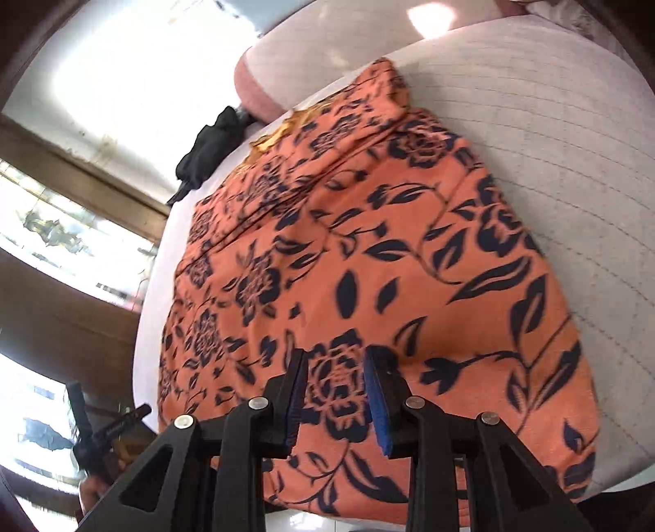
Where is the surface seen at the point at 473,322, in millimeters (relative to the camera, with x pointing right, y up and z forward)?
(72, -19, 111)

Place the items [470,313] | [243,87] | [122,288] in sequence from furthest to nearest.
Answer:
[122,288] → [243,87] → [470,313]

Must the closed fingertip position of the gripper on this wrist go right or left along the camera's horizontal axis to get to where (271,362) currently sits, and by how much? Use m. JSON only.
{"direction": "left", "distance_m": 0.048}

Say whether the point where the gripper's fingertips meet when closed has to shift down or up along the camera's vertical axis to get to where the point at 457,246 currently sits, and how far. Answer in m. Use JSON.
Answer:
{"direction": "up", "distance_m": 0.058}

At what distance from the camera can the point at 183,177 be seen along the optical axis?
0.617 m

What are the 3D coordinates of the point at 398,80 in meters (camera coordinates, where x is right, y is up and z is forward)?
(0.079, 0.232, 0.209)

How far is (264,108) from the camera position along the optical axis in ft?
1.659

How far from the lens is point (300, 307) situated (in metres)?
0.193

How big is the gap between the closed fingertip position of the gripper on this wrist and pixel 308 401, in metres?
0.054

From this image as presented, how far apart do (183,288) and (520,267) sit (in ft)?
1.371

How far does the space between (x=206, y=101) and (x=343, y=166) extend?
0.989 metres

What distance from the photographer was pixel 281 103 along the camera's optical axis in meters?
0.488

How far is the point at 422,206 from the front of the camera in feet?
0.515

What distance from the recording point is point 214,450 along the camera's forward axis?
0.062 meters

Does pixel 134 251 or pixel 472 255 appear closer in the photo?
pixel 472 255

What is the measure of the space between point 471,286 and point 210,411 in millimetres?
255

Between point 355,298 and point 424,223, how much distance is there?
67 mm

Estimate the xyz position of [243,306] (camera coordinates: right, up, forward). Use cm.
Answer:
(-8.6, -2.2, 24.1)

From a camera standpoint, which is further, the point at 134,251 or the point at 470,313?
the point at 134,251

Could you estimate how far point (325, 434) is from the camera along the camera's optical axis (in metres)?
0.142

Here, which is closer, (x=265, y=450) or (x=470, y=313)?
(x=265, y=450)

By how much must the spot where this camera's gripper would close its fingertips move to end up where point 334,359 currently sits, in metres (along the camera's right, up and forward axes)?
(0.002, -0.012, 0.029)

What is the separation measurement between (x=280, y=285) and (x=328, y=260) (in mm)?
53

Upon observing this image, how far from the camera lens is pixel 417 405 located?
0.072m

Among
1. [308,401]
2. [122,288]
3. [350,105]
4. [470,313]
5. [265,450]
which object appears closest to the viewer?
[265,450]

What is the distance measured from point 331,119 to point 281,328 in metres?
0.256

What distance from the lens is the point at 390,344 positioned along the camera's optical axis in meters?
0.137
